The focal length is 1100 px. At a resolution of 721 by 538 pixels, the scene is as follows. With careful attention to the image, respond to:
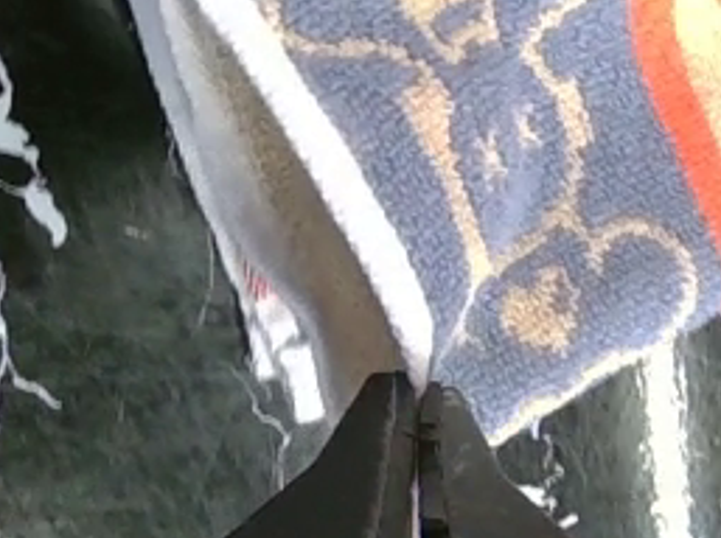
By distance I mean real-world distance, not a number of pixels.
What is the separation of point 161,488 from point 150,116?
2.94 inches

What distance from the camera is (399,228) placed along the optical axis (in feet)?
0.52

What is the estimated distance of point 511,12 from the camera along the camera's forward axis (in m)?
0.17

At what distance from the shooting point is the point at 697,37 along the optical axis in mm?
176

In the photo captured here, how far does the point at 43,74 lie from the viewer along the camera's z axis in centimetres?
16.9

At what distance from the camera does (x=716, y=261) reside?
0.586ft

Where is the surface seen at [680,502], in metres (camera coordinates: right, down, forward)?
(0.079, 0.058, 0.265)

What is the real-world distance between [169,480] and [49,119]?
0.248 ft

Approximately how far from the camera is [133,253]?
18.7 centimetres

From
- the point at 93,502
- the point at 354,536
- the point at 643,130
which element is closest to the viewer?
the point at 354,536

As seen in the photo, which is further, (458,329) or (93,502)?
(93,502)

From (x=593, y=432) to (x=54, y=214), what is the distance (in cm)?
12.8

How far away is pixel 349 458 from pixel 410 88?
2.71 inches

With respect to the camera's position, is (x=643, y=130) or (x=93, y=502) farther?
(x=93, y=502)

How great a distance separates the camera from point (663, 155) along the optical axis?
0.578ft

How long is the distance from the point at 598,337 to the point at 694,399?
89 mm

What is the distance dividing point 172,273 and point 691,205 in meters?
0.09

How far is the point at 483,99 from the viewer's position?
0.17 meters

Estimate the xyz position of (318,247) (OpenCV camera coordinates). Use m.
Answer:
(-0.006, -0.003, 0.166)

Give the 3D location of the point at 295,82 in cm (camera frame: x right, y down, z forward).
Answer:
(-0.9, -2.6, 15.2)

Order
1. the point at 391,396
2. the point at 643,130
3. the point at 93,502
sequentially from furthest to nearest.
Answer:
the point at 93,502, the point at 643,130, the point at 391,396

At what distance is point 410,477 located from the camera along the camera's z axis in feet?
0.35

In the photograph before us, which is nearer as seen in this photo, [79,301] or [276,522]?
[276,522]
